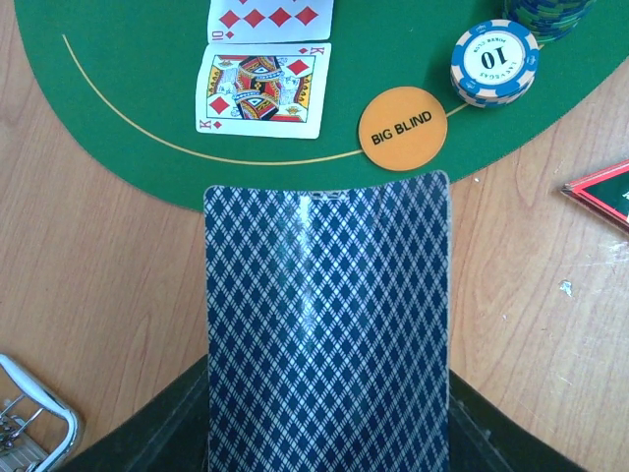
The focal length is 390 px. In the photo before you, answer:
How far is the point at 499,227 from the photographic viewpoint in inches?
8.03

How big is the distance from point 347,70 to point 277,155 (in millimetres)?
66

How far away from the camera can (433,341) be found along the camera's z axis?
0.072 meters

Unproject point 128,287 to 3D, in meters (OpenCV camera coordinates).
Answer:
(-0.124, 0.034, 0.259)

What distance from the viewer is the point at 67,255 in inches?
10.82

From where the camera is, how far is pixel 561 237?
0.196 meters

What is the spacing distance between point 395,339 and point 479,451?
25 millimetres

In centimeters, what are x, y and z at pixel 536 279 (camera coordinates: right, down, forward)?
(11.6, 2.2, 19.7)

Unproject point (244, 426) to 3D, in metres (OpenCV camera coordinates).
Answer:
(-0.014, 0.039, 0.079)

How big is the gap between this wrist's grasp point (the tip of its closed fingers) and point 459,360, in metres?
0.136

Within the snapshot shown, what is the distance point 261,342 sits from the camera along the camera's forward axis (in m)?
0.081

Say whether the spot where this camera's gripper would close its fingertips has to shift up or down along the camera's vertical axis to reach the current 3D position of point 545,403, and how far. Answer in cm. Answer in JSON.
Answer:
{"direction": "down", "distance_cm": 4.9}

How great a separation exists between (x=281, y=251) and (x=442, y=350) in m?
0.037

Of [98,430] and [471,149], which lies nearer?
[471,149]

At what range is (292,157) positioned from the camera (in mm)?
235

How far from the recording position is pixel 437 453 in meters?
0.069

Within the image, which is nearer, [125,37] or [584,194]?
[584,194]

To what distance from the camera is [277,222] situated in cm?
8.1

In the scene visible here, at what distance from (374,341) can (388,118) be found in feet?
0.554

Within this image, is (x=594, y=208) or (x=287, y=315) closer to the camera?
(x=287, y=315)

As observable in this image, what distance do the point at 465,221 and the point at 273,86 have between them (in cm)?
14.0

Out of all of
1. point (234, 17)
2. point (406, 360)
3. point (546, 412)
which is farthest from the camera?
point (234, 17)

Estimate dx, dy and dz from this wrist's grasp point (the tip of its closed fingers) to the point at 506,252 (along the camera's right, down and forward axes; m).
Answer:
(0.102, -0.027, 0.107)

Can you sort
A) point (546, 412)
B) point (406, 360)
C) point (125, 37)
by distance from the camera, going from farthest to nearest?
1. point (125, 37)
2. point (546, 412)
3. point (406, 360)

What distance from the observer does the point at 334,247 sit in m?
0.081

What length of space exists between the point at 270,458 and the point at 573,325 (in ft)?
0.584

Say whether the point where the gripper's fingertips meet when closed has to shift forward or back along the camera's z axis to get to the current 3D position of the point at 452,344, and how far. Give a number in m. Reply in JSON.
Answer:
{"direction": "forward", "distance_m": 0.110}
